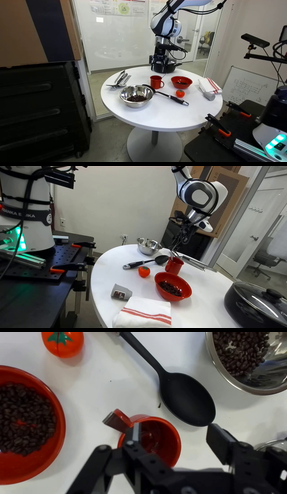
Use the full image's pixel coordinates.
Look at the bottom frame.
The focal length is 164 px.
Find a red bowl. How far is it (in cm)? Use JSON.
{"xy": [19, 466], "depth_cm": 25.6}
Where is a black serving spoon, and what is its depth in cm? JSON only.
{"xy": [187, 399], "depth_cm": 28.0}
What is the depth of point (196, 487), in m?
0.076
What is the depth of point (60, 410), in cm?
23.3
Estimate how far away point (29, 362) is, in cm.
26.6
